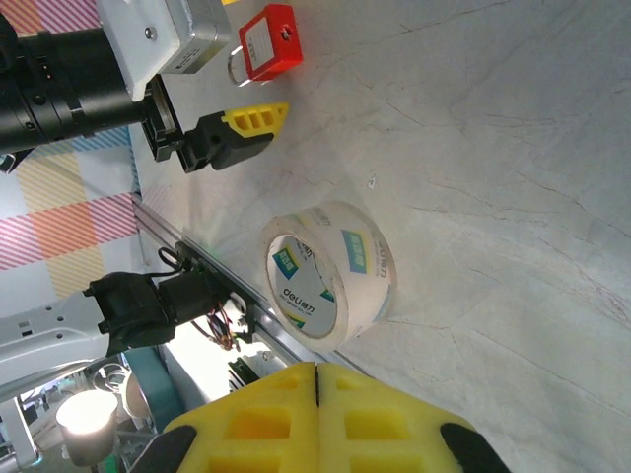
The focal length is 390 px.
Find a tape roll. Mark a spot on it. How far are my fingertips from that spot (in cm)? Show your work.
Where the fingertips would meet: at (317, 383), depth ≈ 9.3 cm
Tape roll: at (329, 263), depth ≈ 24.0 cm
Forward = object depth - fingertip depth = 24.0 - 9.3 = 14.7 cm
Right of the fingertips ≈ 1.0 cm
Down from the fingertips ≈ -1.9 cm
Distance = √(forward² + right² + down²) = √(14.7² + 1.0² + (-1.9)²) = 14.9 cm
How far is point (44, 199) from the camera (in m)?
0.637
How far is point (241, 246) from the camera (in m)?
0.434
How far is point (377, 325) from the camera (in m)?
0.297
